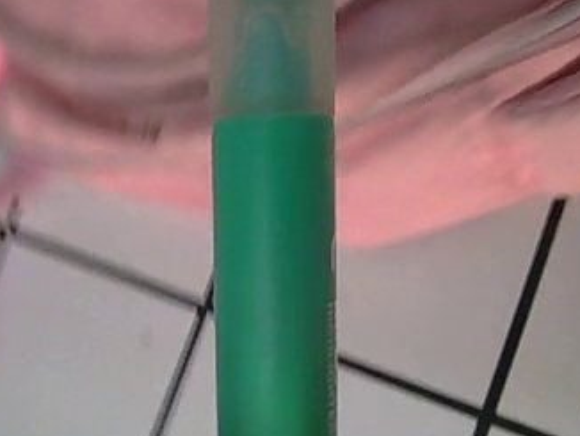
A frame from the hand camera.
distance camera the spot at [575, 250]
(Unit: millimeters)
Looks like 207 millimetres.

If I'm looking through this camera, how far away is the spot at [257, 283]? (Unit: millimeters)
About 78 millimetres.

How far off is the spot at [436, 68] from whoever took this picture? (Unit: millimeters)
Around 165 millimetres.

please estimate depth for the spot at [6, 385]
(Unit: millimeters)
Close to 265 millimetres.

